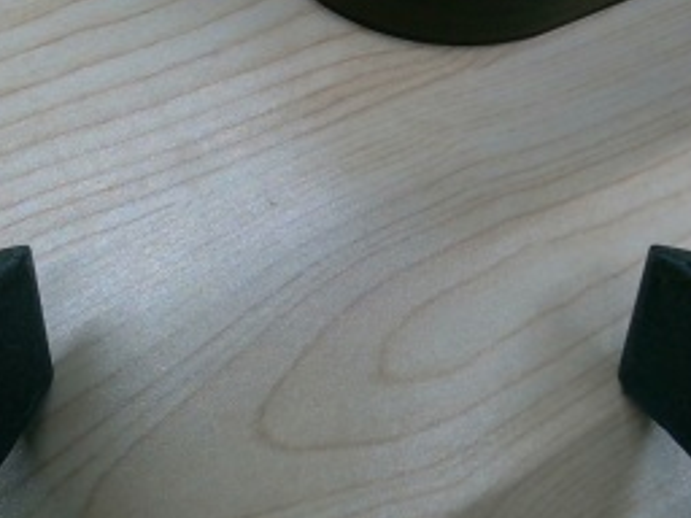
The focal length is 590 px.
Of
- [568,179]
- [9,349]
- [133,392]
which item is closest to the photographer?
[9,349]

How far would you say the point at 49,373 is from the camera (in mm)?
88

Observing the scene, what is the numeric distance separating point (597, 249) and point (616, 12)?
0.058m

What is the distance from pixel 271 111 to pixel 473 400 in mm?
65

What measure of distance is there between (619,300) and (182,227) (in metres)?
0.077

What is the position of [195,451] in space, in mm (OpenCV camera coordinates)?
(-23, 30, 87)

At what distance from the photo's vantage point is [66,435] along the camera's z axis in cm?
8.6

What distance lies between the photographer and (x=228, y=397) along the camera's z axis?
0.299 feet

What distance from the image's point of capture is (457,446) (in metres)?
0.092

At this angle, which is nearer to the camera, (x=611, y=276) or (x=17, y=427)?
(x=17, y=427)

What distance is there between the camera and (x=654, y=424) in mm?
96

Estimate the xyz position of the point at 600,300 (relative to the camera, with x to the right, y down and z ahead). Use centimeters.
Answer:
(4.4, 0.7, 10.5)

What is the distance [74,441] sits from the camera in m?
0.086

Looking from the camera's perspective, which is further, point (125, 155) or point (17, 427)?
point (125, 155)

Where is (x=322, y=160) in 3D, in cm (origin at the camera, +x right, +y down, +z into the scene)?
(-0.5, -1.8, 11.1)

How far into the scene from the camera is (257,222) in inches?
4.12

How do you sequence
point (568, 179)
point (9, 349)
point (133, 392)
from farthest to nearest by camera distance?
1. point (568, 179)
2. point (133, 392)
3. point (9, 349)

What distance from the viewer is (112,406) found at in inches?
3.50

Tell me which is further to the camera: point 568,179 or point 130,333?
point 568,179

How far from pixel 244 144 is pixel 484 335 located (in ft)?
0.184

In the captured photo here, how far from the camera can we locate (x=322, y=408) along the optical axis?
0.302 ft

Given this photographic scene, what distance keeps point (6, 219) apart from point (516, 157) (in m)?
0.095

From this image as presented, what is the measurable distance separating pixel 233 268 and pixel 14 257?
0.037 metres
